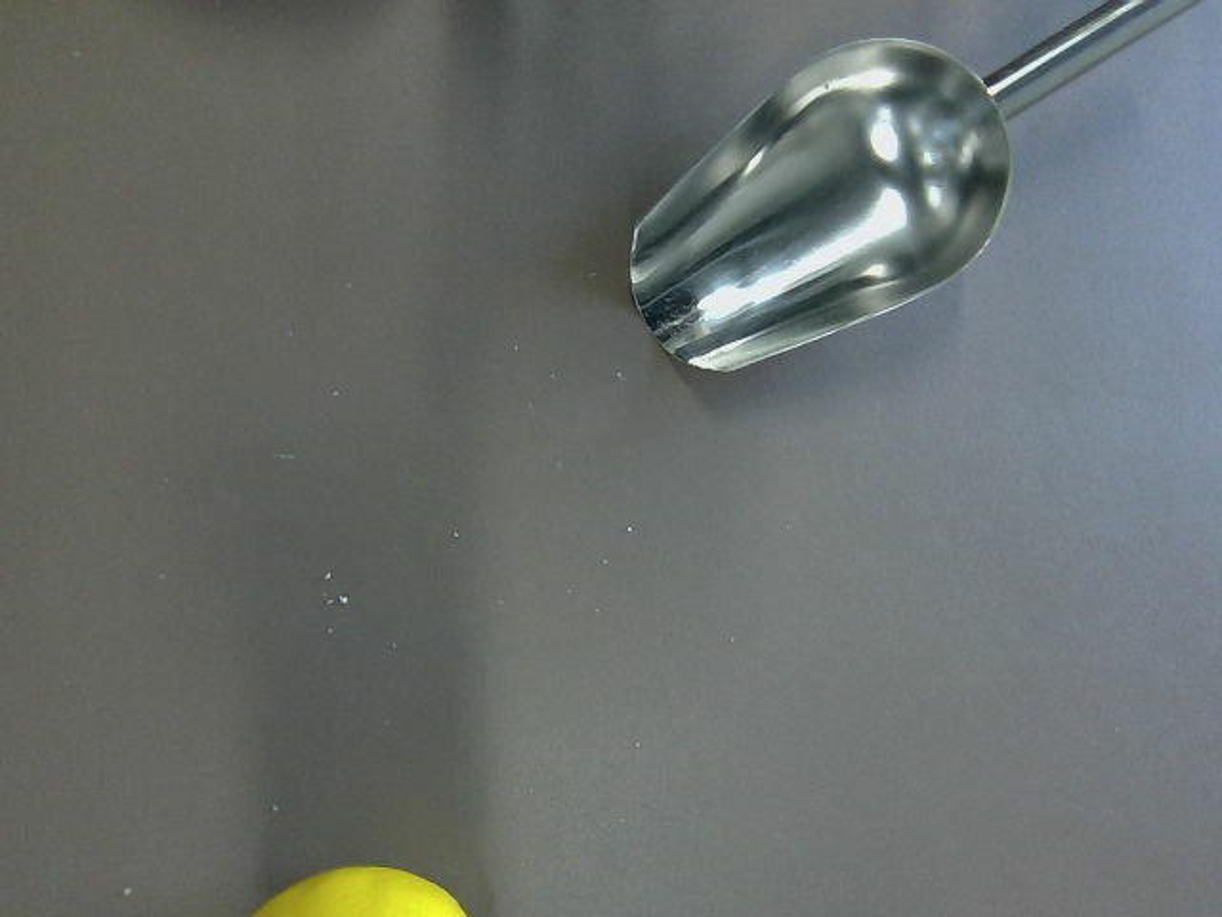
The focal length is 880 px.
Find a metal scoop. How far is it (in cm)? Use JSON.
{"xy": [854, 191], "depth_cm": 34.1}
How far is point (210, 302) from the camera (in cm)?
35.8
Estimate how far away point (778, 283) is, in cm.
34.5
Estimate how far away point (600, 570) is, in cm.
36.1
